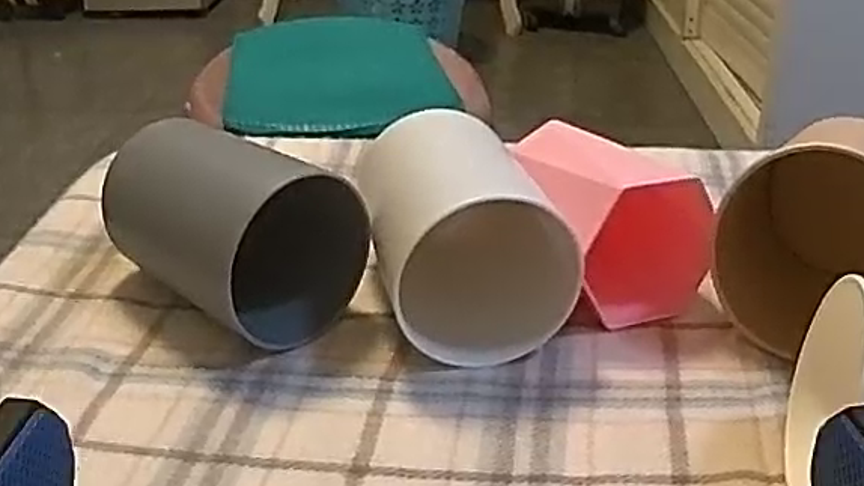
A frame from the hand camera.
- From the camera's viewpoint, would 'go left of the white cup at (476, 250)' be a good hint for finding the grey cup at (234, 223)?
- yes
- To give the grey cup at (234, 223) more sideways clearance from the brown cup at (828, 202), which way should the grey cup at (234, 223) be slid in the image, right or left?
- left
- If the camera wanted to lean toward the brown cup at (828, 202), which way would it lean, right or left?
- right
